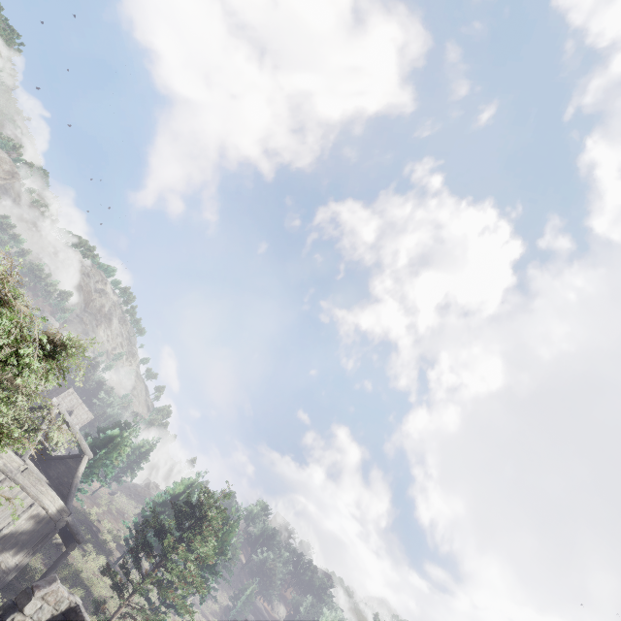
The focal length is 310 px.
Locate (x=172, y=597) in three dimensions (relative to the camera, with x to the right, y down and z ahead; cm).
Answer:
(-841, 1744, 1889)

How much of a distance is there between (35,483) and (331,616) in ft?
210

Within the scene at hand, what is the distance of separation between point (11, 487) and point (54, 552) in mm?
31582

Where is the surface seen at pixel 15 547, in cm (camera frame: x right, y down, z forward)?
(-1670, 1341, 1755)

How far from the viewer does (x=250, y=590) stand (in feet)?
171

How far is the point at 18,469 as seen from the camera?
17.6 metres

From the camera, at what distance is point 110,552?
35.9 metres

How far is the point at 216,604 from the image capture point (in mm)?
56125

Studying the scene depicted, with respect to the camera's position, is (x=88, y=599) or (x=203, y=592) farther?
(x=88, y=599)

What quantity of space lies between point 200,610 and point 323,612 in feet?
88.9

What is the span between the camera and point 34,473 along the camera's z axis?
18188 mm

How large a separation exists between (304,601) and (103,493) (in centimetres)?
5416

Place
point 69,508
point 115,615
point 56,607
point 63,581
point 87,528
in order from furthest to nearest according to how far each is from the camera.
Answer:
point 87,528, point 63,581, point 69,508, point 115,615, point 56,607

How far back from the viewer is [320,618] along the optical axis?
5525cm

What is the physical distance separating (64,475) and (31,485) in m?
5.22

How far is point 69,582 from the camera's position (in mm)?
23625

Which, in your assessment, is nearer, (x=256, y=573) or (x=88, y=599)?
(x=88, y=599)

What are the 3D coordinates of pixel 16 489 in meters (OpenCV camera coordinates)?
(-16.50, 10.06, 17.45)

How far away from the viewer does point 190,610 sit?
18.6m

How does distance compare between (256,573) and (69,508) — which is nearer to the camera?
(69,508)

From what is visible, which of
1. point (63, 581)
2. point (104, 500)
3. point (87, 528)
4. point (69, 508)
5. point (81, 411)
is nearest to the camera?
point (69, 508)

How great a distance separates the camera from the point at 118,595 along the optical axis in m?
18.0

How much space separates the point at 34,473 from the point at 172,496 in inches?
825
